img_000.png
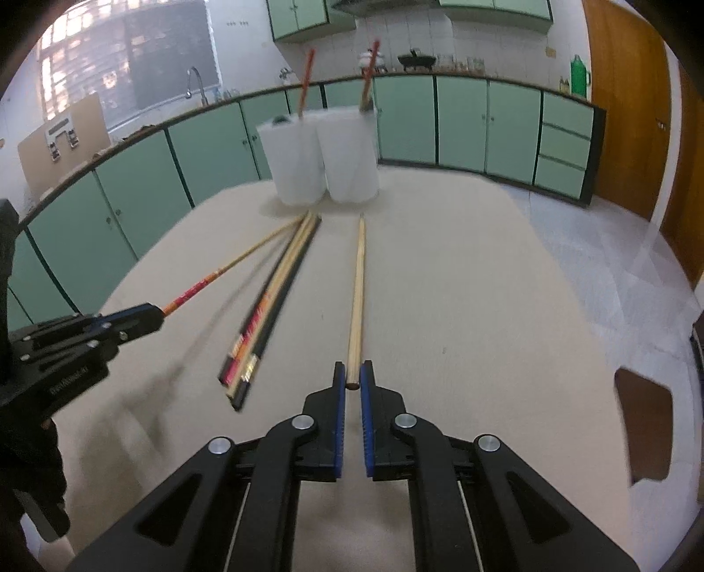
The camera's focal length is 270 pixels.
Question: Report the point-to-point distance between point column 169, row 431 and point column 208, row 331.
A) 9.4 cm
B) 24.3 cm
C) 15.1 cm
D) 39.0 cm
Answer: A) 9.4 cm

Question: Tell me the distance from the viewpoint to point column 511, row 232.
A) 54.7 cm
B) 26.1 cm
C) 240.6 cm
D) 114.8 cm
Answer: B) 26.1 cm

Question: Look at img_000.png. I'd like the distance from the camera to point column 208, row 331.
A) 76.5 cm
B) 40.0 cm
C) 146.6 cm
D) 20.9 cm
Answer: D) 20.9 cm

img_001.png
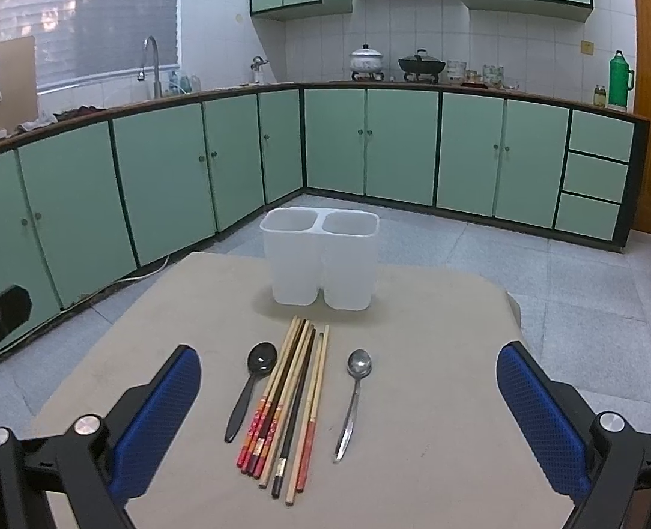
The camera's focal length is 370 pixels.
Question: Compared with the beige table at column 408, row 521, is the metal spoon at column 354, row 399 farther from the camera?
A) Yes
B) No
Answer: A) Yes

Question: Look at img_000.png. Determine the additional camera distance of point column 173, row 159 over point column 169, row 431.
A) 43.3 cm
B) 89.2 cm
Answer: B) 89.2 cm

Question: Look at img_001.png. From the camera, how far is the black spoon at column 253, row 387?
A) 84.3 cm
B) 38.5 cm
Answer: B) 38.5 cm

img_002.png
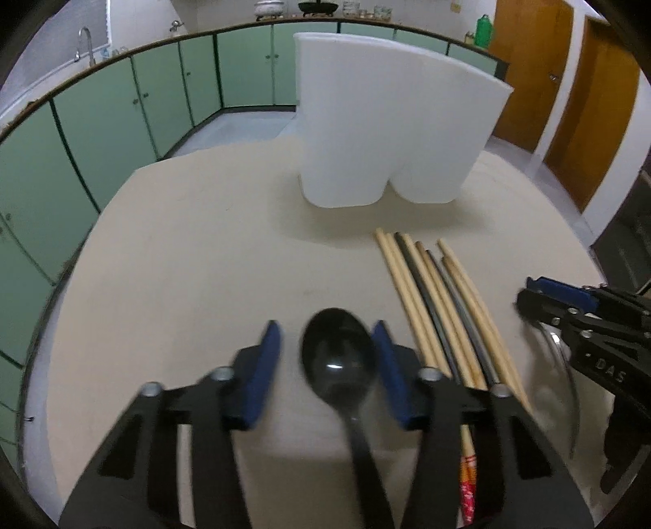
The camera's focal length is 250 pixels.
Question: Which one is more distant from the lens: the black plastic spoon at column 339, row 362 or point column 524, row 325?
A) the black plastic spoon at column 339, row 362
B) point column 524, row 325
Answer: B) point column 524, row 325

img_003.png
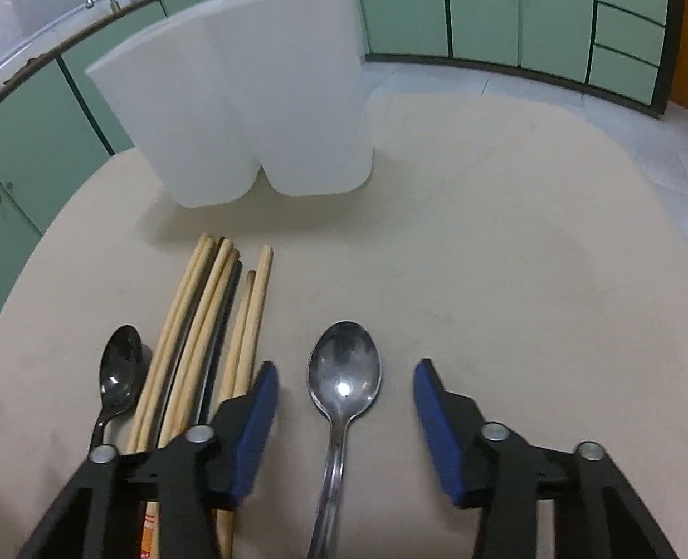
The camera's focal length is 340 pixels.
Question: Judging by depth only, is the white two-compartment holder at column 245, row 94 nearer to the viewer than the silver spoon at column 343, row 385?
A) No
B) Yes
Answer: A) No

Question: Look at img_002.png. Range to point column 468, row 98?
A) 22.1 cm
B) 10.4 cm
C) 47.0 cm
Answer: B) 10.4 cm

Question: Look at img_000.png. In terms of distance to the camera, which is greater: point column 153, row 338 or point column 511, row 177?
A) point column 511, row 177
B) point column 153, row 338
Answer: A) point column 511, row 177

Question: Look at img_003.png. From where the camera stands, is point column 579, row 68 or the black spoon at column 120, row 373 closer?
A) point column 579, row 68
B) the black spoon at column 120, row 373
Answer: B) the black spoon at column 120, row 373

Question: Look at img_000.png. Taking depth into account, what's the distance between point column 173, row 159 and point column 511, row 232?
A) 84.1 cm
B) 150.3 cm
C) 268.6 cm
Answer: B) 150.3 cm

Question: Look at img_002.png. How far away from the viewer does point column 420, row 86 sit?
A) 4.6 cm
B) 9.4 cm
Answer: B) 9.4 cm

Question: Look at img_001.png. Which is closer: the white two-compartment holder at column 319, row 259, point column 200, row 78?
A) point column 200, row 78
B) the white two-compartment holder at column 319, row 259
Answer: B) the white two-compartment holder at column 319, row 259

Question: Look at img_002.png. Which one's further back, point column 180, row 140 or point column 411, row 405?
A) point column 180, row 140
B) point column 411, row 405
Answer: A) point column 180, row 140

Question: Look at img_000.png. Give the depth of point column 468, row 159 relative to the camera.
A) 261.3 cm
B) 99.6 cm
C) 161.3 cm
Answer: C) 161.3 cm

